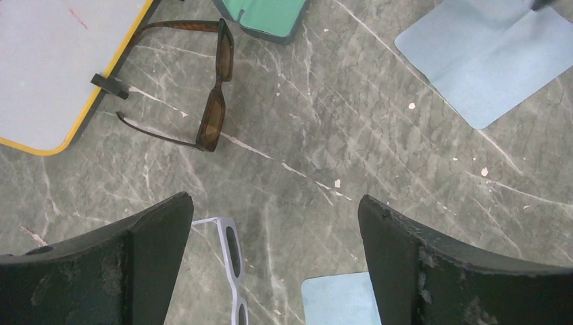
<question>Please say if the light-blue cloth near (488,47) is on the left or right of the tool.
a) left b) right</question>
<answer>b) right</answer>
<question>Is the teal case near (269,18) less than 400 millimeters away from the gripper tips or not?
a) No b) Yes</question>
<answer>b) Yes</answer>
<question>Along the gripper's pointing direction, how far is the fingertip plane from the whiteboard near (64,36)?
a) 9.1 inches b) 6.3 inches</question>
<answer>a) 9.1 inches</answer>
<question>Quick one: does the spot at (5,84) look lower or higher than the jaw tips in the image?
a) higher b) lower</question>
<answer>a) higher</answer>
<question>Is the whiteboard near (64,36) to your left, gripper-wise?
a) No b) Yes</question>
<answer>b) Yes</answer>
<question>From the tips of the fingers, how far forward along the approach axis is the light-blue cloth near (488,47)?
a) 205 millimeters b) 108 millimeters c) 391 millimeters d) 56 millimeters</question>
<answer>a) 205 millimeters</answer>
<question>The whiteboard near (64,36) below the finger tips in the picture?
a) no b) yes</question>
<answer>a) no</answer>
